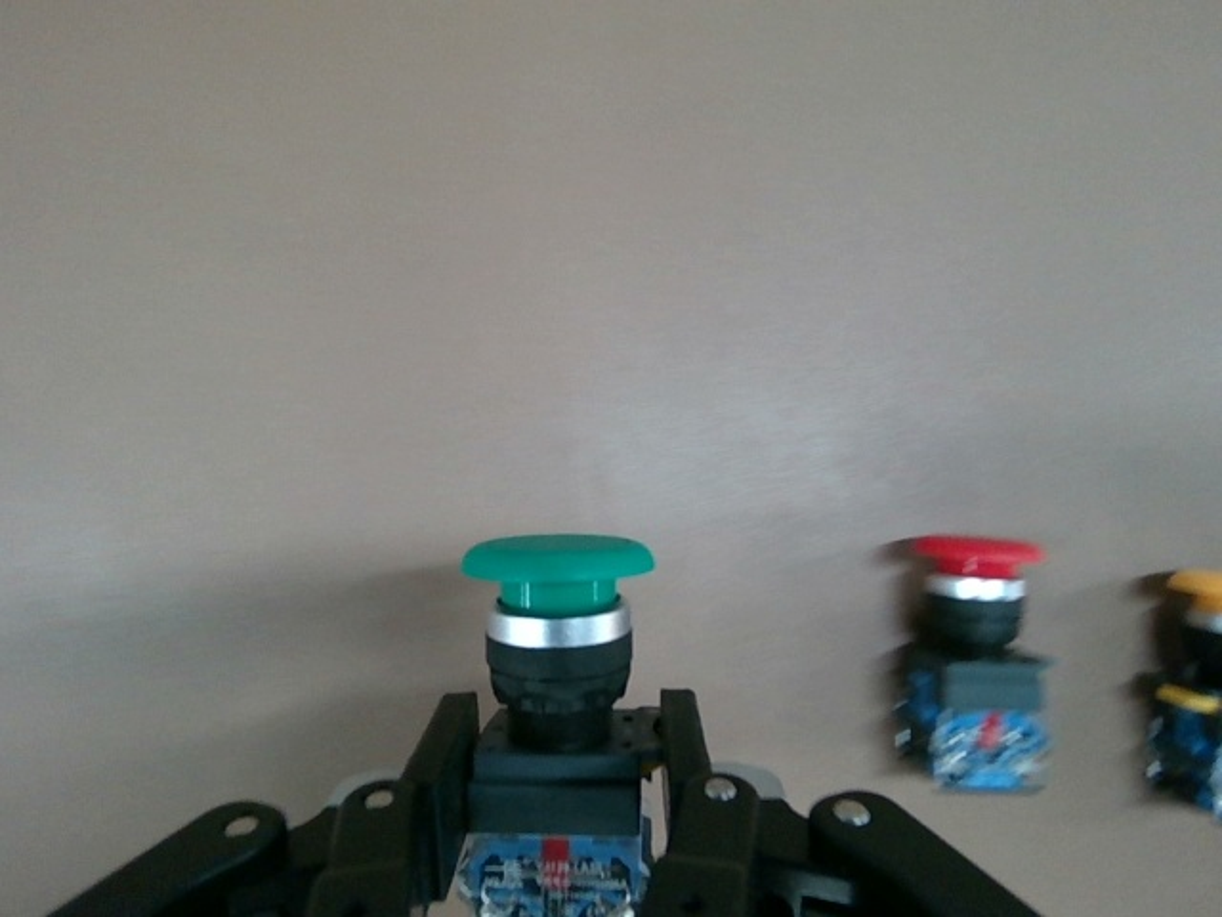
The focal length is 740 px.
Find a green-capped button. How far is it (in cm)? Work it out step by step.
Pixel: (548, 574)
Edges: (470, 575), (631, 575)
Apparent span = 631 - 470 = 161 px
Physical span ≈ 3.1 cm
Distance from the camera = focal length * physical span / apparent span = 740 * 3.1 / 161 = 14.2 cm
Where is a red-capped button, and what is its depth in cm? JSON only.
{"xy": [990, 558], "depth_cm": 22.9}
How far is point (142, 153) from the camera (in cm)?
24.8
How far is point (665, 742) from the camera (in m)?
0.14
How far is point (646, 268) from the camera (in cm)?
25.7
